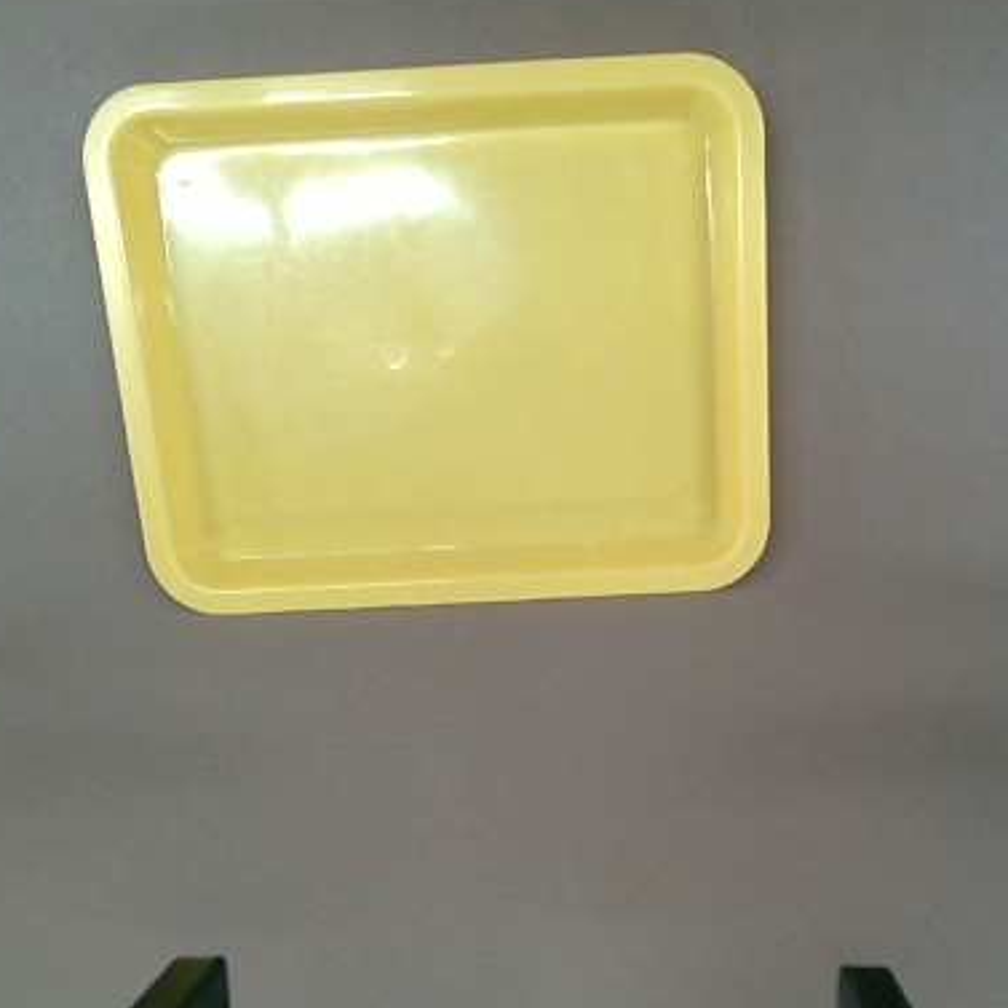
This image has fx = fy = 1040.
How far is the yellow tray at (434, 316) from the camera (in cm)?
53.4
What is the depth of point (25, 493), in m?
0.575
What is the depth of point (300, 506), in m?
0.577
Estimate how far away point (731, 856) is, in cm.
62.6
